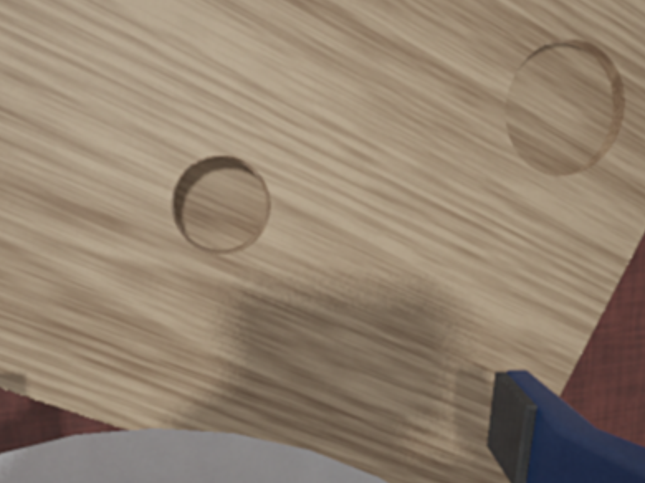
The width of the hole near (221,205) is 0.024 meters.
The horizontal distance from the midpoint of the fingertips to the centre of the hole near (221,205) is 0.042 meters.
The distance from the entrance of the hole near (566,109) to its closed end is 0.004 meters.
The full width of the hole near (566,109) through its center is 0.035 meters.
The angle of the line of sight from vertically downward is 14°.
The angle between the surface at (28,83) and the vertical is 90°.
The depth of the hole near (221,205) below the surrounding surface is 0.011 meters.
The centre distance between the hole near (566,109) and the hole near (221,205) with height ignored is 0.094 meters.
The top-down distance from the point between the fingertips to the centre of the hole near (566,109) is 0.112 meters.
